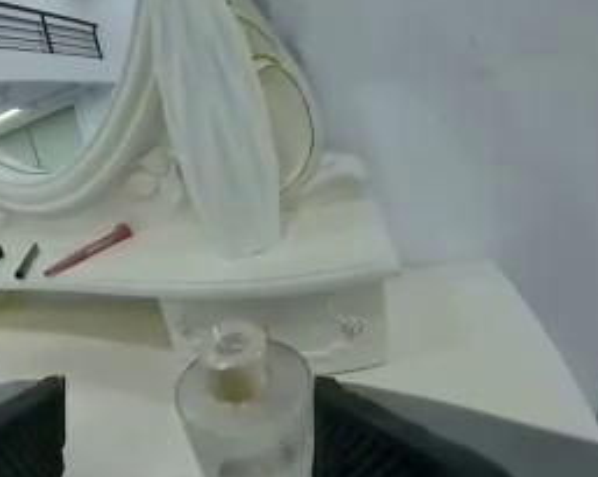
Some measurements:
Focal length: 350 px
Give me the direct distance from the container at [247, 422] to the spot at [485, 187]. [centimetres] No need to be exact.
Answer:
roughly 32 cm
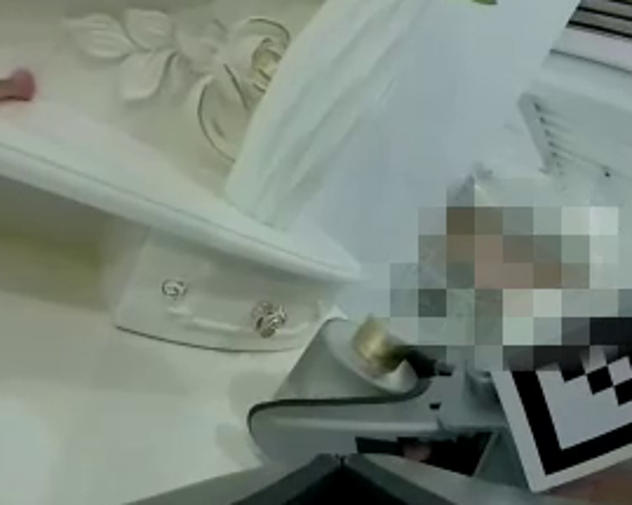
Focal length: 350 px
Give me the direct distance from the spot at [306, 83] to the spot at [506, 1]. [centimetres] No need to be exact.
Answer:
roughly 43 cm
